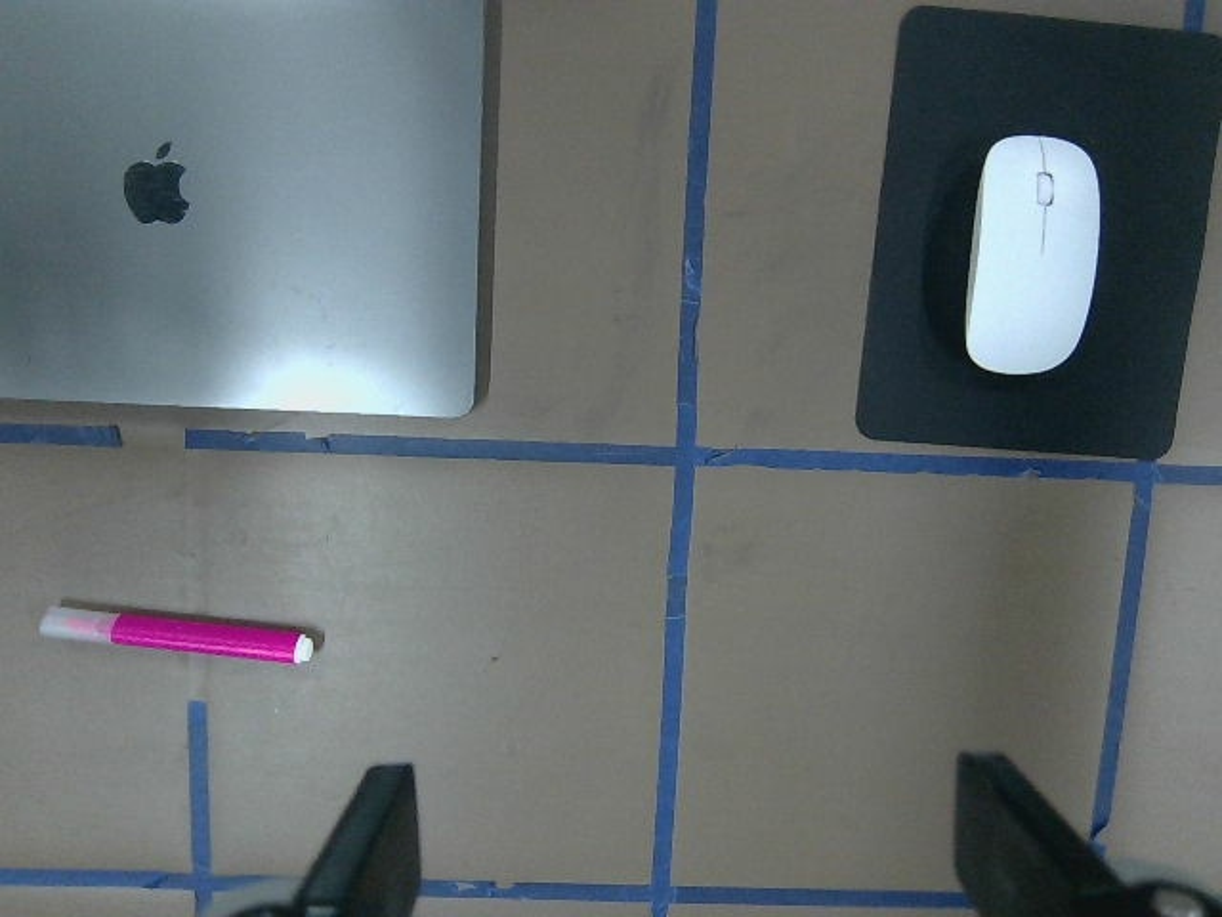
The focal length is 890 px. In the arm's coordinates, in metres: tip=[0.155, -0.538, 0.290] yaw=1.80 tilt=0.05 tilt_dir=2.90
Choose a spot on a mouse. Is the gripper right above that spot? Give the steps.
Mouse: pixel (1033, 253)
Where the gripper would land: (627, 533)
Offset right in the image ~ 0.191 m
Offset up in the image ~ 0.132 m
Image right, in the arm's axes = (cos(yaw), sin(yaw)) = (cos(1.80), sin(1.80)) = (-0.227, 0.974)
Image up, in the arm's axes = (-sin(yaw), cos(yaw)) = (-0.974, -0.227)
Move = offset right * image right + offset up * image up = 0.191 * (-0.227, 0.974) + 0.132 * (-0.974, -0.227) = (-0.172, 0.156) m
Goal = tip + move = (0.155, -0.538) + (-0.172, 0.156) = (-0.017, -0.382) m
Length of the move = sqrt((-0.172)**2 + 0.156**2) = 0.232 m
Lined up (within 0.02 m)? 0.232 >= 0.02, so no
